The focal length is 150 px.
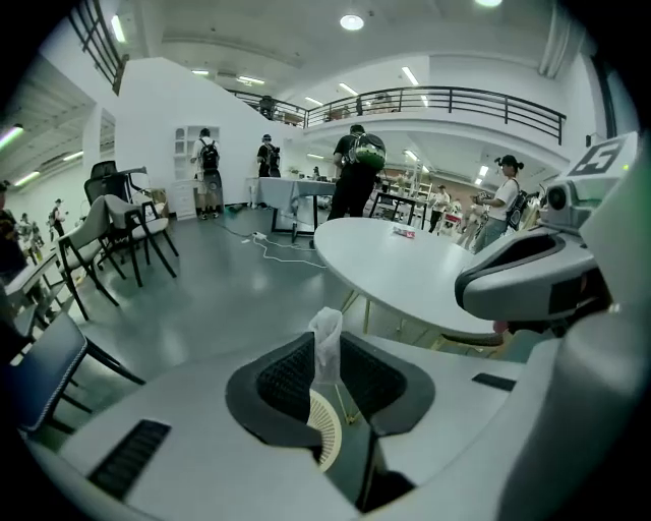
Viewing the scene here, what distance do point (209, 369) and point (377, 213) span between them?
4.600 metres

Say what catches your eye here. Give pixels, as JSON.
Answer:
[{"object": "small white crumpled scrap", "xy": [326, 339]}]

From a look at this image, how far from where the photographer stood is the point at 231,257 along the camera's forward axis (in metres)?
1.493

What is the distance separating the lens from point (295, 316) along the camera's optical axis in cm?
96.9

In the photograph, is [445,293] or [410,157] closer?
[445,293]

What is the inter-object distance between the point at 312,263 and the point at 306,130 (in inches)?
242.96

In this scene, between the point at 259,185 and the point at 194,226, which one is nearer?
the point at 259,185

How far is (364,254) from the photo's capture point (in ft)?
0.926

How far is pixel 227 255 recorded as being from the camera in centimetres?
151.1

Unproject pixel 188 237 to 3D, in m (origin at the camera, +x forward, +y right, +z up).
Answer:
(1.783, -1.964, 0.286)

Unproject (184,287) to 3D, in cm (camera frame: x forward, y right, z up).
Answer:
(99.6, -115.5, -24.8)

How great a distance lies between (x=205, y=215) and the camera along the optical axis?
2656 millimetres

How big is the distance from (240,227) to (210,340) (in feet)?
6.565

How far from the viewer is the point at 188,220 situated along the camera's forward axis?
2.440 m

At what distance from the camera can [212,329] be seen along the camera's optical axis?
76.5 cm

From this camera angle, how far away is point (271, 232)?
2228 millimetres

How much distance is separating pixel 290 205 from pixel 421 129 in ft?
12.829

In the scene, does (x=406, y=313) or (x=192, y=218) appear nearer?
(x=406, y=313)
